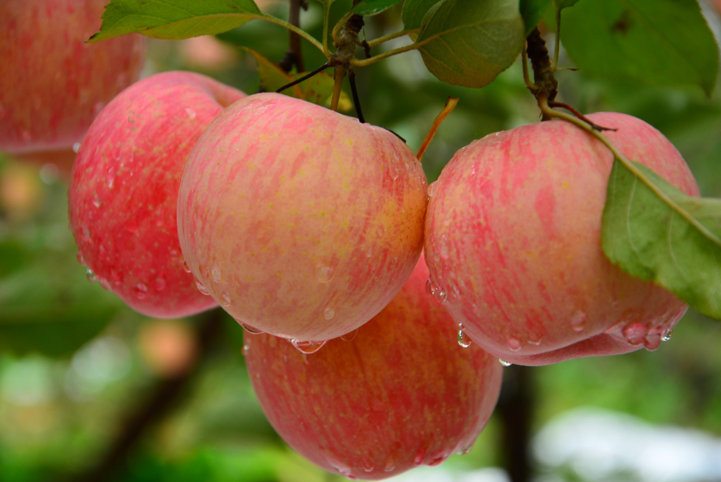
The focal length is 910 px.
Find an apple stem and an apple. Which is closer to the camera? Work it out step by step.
Apple stem: pixel (436, 125), depth ~ 31.8 cm
Apple: pixel (544, 243), depth ~ 26.4 cm
Comparison: 26.4 < 31.8
Closer: apple
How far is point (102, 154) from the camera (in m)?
0.33
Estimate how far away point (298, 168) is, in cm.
27.1
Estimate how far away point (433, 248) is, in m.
0.28
